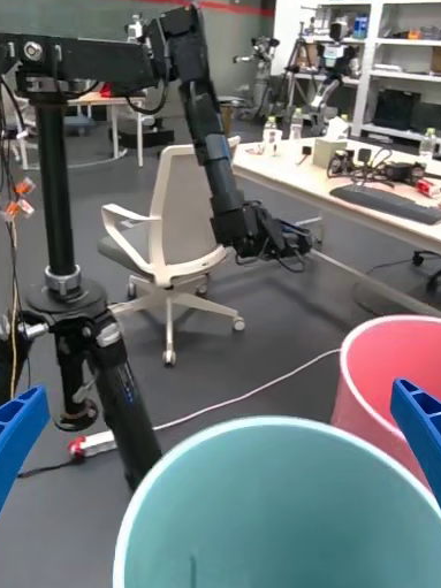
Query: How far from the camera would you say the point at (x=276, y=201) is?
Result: I'd say 4.023m.
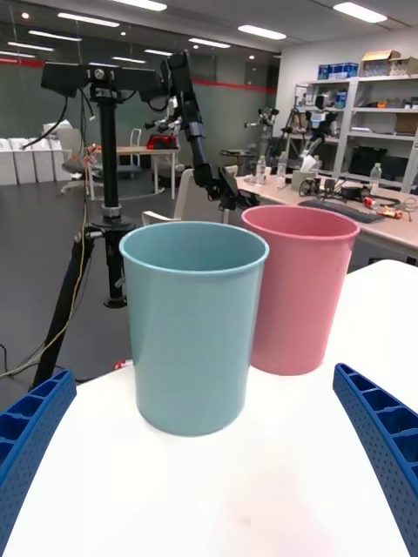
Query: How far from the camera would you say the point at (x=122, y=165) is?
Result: I'd say 6.219m.
